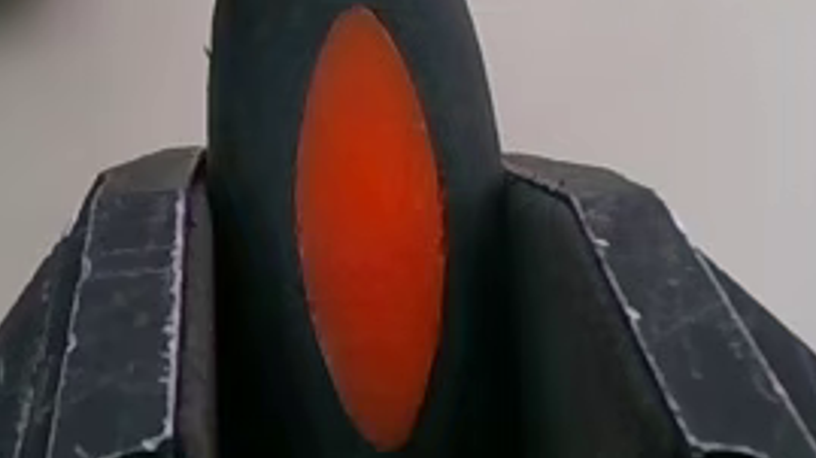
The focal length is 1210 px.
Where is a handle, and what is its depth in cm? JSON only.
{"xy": [341, 195], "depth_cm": 8.6}
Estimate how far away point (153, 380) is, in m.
0.065
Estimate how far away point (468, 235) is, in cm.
8.7
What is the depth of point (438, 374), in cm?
8.3
